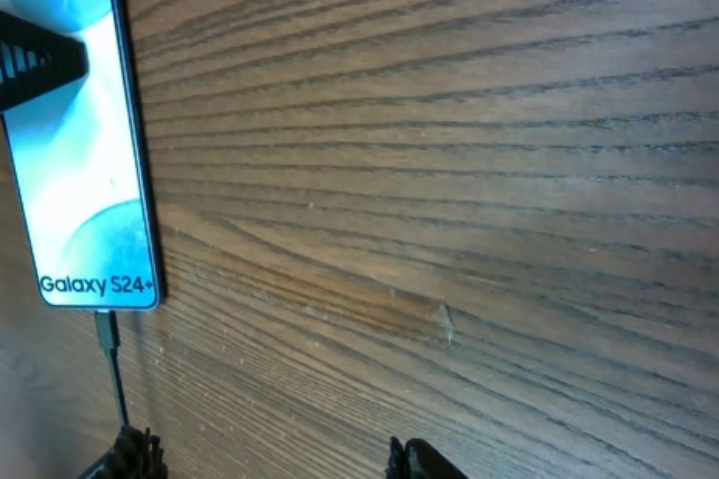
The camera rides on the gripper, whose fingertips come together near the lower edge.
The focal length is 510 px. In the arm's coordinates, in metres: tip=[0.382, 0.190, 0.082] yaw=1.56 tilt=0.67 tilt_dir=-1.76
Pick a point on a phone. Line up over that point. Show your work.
Phone: at (72, 129)
Spot straight below the gripper: (460, 317)
Offset right in the picture ~ -0.198 m
Offset up in the picture ~ 0.055 m
Picture right, in the arm's axes = (cos(yaw), sin(yaw)) = (cos(1.56), sin(1.56)) = (0.011, 1.000)
Picture up, in the arm's axes = (-sin(yaw), cos(yaw)) = (-1.000, 0.011)
Move = offset right * picture right + offset up * picture up = -0.198 * (0.011, 1.000) + 0.055 * (-1.000, 0.011) = (-0.057, -0.197) m
Target = tip + move = (0.382, 0.190) + (-0.057, -0.197) = (0.325, -0.007) m
Distance to move = sqrt((-0.057)**2 + (-0.197)**2) = 0.205 m
Lined up already (within 0.02 m)? 0.205 >= 0.02, so no
